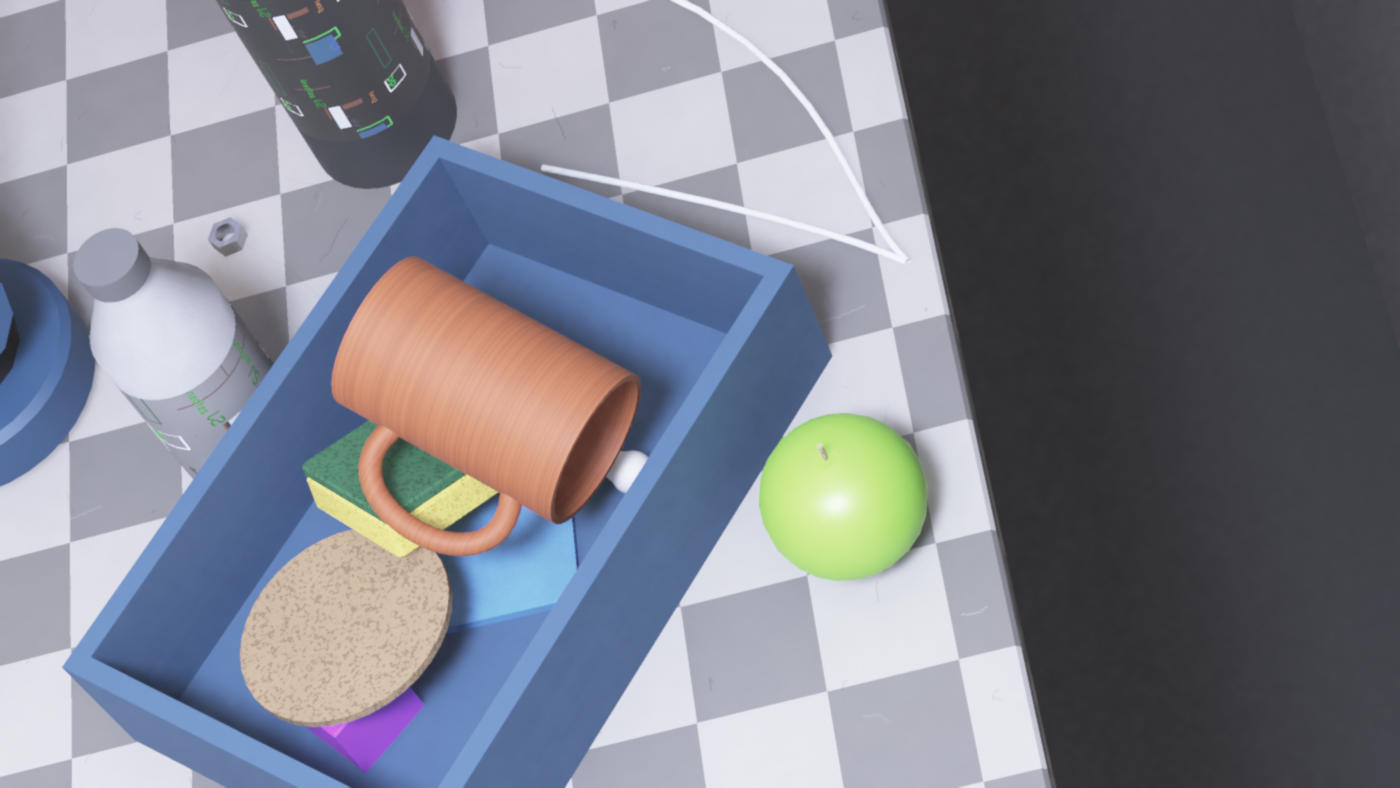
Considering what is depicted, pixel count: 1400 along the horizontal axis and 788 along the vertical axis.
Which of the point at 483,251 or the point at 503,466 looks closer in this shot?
the point at 503,466

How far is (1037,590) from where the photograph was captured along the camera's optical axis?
2028mm

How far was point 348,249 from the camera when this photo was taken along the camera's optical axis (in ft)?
4.77

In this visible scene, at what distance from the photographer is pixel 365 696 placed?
1254 mm

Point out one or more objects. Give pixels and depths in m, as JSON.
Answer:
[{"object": "bottle", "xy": [169, 343], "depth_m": 1.287}]

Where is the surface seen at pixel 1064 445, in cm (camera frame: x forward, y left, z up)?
(208.2, -25.6, -3.6)

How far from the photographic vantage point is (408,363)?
124.5 cm

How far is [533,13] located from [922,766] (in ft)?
1.57

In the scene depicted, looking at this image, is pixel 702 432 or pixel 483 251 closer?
pixel 702 432

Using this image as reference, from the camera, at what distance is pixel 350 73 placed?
139.8 centimetres

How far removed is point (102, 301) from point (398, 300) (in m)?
0.13

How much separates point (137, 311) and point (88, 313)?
0.21m

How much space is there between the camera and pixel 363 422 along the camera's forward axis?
1.39 m

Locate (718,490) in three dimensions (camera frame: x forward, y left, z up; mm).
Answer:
(1295, -8, -42)

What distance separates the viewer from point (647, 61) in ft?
4.81

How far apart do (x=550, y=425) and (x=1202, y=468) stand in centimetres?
91.3

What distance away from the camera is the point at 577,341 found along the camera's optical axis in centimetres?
138.4

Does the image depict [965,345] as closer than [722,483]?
No
